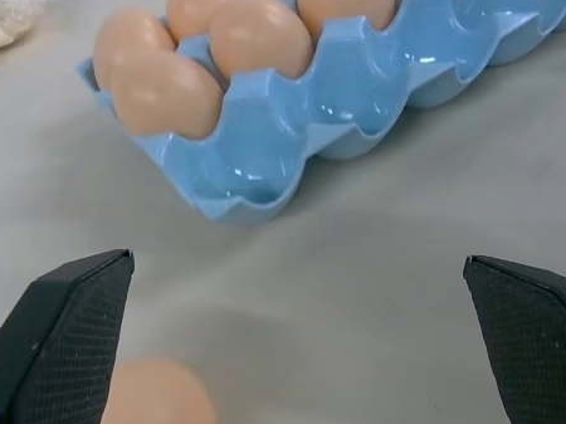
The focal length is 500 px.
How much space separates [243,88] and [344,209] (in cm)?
5.9

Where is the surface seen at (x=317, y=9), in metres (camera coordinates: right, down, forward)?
(0.015, -0.086, 0.215)

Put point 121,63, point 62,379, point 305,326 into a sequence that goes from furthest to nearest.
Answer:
point 121,63 → point 305,326 → point 62,379

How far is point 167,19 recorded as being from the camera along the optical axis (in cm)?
23.5

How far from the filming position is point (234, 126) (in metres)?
0.189

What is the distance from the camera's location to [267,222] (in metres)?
0.190

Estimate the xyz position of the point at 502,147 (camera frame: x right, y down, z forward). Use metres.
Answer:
(0.084, -0.024, 0.193)

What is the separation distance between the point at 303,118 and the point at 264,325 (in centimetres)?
8.3

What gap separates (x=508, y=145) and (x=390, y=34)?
0.068 meters

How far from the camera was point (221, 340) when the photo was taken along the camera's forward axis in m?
0.152

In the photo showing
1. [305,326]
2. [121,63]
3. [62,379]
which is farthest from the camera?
[121,63]

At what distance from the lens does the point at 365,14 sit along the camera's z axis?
213mm

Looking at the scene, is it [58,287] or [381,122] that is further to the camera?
[381,122]

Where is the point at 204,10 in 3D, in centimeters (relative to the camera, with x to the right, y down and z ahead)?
(-3.5, -9.0, 22.4)

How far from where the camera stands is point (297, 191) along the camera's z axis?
199 millimetres

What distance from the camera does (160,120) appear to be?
7.51 inches

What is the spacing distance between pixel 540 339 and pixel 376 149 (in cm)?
13.9

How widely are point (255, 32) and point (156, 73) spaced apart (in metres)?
0.043

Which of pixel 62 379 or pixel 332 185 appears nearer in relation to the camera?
pixel 62 379

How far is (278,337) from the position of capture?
149 mm

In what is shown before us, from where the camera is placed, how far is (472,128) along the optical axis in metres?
0.205

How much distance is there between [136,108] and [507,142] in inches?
5.64

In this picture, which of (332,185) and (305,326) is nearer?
(305,326)
